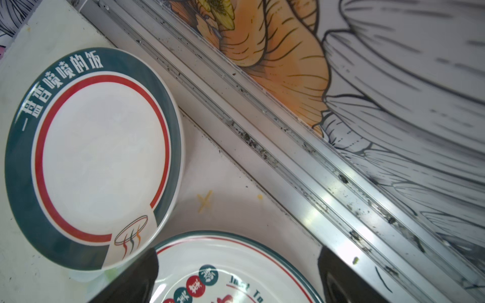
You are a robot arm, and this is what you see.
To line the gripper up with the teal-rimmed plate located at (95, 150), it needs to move 16.4 centimeters left.
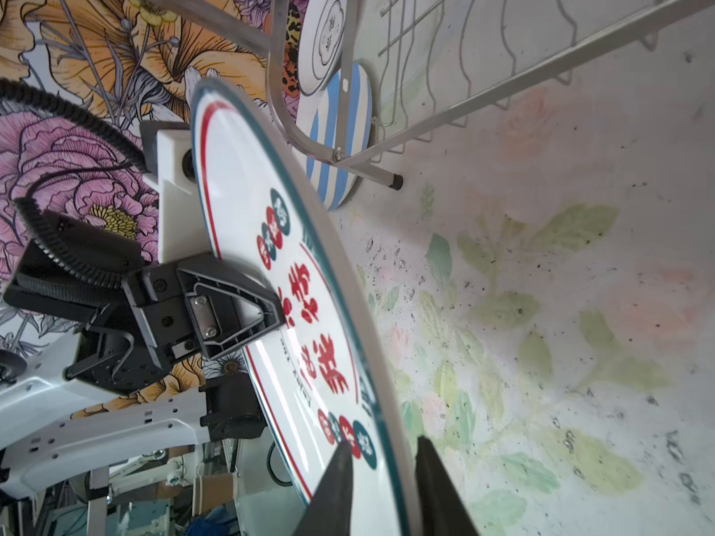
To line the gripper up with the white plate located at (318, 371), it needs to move 3.0 centimeters left.
